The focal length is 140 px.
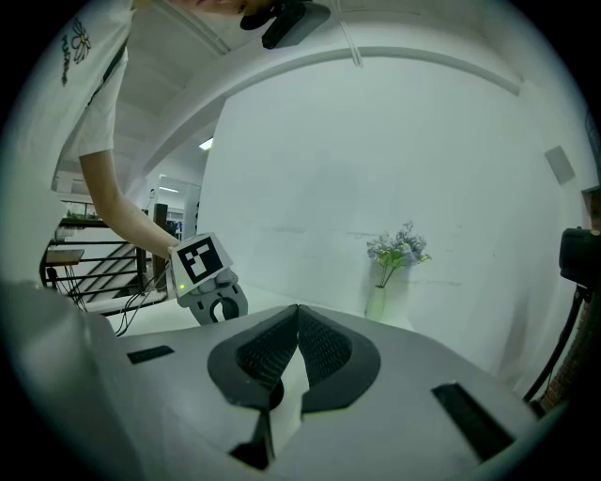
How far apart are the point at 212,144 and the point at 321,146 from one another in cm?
80.7

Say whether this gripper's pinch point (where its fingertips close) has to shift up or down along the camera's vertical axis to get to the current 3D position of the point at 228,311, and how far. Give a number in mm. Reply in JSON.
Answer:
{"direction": "down", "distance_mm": 99}

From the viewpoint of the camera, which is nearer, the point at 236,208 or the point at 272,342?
the point at 272,342

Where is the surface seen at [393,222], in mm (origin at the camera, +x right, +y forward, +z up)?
(291, 404, 51)

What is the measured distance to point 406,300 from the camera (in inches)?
15.35

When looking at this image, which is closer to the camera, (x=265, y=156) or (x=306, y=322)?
(x=306, y=322)

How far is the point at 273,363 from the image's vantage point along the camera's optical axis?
0.234 feet

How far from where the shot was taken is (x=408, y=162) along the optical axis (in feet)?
1.263

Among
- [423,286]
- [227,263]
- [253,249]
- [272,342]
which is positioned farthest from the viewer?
[253,249]

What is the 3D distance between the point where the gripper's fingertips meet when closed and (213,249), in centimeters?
16.5

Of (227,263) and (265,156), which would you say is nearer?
(227,263)

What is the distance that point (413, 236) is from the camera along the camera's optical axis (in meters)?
0.295

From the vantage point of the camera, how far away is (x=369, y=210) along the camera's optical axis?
43.1 cm

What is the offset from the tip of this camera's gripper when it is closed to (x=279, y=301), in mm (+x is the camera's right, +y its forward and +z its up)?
(-76, 394, -181)

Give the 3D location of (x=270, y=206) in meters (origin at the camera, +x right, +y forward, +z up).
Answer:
(-0.127, 0.571, 0.132)

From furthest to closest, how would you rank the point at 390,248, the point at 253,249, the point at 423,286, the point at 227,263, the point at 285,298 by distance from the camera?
the point at 253,249 → the point at 285,298 → the point at 423,286 → the point at 390,248 → the point at 227,263

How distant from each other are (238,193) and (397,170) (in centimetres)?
68.4

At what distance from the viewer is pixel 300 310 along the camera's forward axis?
0.321ft

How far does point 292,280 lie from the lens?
0.528m

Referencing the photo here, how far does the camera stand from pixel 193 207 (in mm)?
3393

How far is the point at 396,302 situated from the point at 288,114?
915 mm

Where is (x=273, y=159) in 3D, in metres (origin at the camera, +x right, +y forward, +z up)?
(-0.124, 0.575, 0.348)

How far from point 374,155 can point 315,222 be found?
31.9 centimetres

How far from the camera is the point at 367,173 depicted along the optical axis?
0.435 meters

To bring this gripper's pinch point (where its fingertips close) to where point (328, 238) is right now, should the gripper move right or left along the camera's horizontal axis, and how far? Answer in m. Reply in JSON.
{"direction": "right", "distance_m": 0.097}

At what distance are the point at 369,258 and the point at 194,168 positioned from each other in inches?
169.70

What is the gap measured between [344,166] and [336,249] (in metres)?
0.293
